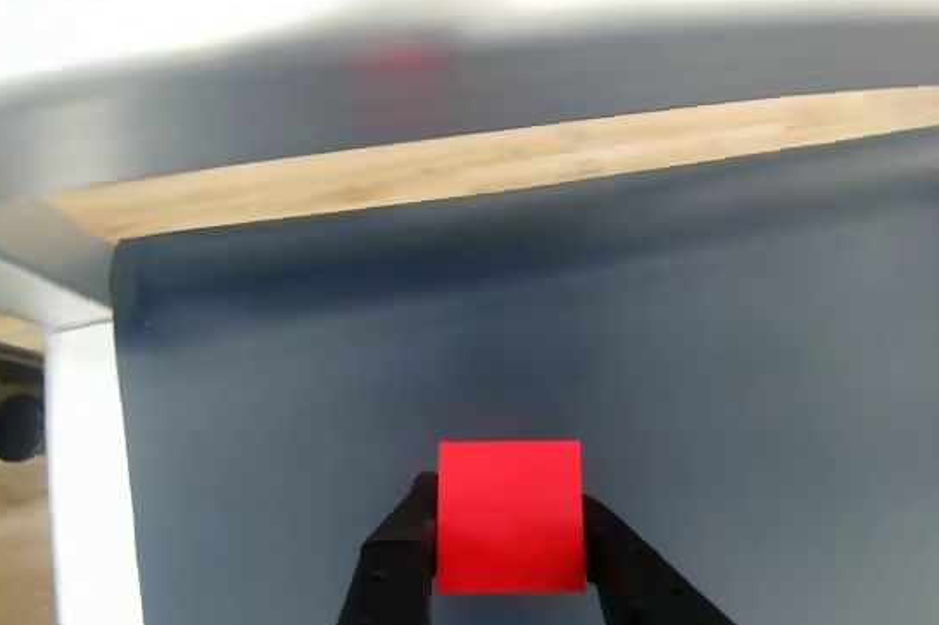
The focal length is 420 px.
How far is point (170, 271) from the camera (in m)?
0.153
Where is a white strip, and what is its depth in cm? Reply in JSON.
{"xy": [100, 548], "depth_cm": 13.5}
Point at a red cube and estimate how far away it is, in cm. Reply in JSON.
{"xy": [511, 517], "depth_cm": 11.2}
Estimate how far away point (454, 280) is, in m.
0.164
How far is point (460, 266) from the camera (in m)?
0.165
